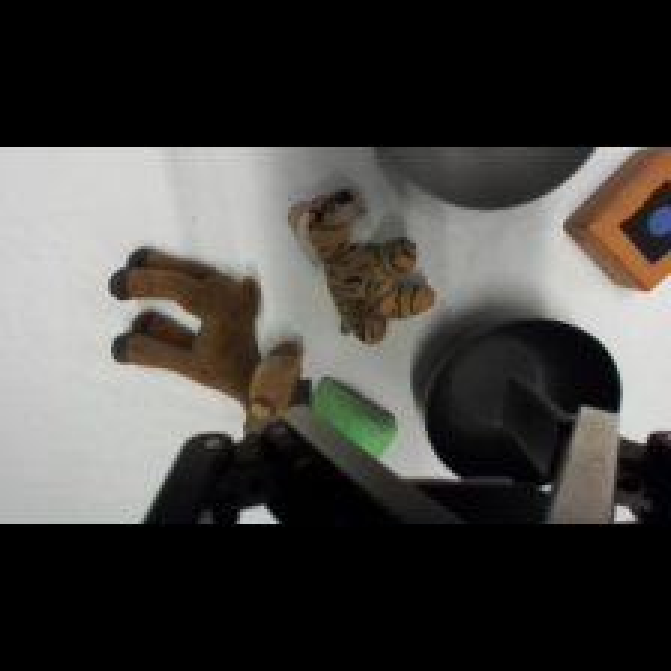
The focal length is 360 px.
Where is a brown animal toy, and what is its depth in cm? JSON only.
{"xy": [226, 334], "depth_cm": 32.8}
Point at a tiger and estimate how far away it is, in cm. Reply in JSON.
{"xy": [363, 271], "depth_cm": 27.3}
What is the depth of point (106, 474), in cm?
42.8
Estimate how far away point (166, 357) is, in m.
0.34
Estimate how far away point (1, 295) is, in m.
0.37
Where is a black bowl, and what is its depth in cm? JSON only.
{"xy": [480, 384], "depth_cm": 39.1}
